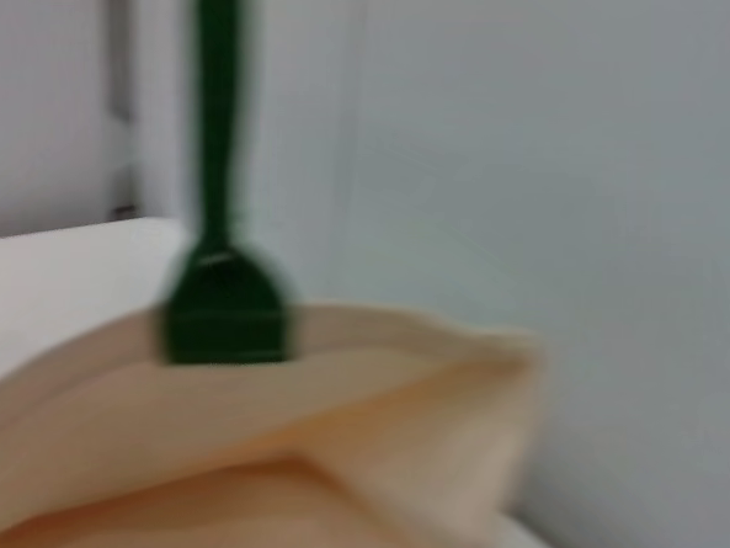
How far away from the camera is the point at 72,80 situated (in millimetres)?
773

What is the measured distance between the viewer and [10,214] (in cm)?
78.4

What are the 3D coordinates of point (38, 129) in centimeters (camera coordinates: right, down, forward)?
(-33.2, -14.7, 77.2)

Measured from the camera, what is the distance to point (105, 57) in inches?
30.72

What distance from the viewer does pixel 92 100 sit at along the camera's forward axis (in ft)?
2.59

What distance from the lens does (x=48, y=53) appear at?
759 millimetres

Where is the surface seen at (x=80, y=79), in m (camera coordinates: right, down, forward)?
(-0.291, -0.199, 0.776)

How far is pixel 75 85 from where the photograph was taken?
77.6cm

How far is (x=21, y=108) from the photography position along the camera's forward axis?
764mm

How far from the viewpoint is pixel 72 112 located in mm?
783

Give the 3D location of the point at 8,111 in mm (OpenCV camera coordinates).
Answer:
(-356, -162, 758)

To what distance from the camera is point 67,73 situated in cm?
77.2
